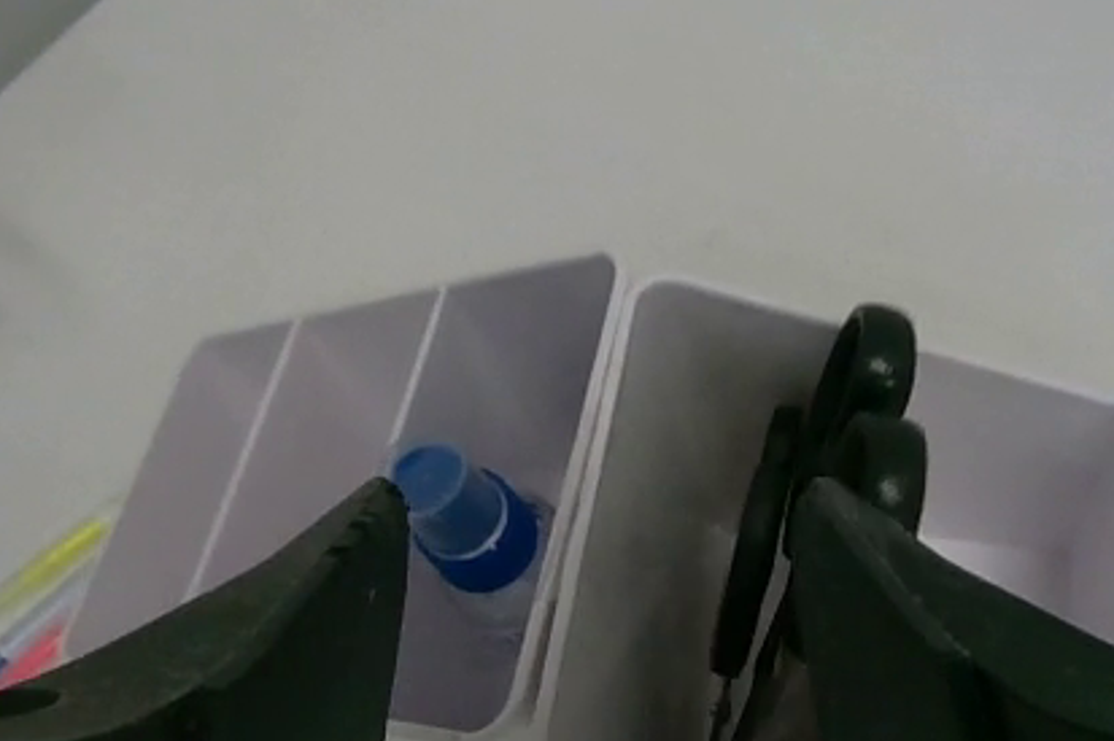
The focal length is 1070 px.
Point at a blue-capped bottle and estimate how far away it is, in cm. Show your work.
Pixel: (478, 529)
Endpoints: (433, 565), (524, 497)
Size in pixels = √((524 − 433)² + (565 − 497)²) = 114 px
Actual size ≈ 2.2 cm
Depth = focal length × actual size / size in pixels = 1070 × 2.2 / 114 = 20.6 cm
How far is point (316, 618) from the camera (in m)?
0.10
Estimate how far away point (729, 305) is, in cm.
20.7
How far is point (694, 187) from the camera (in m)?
0.38
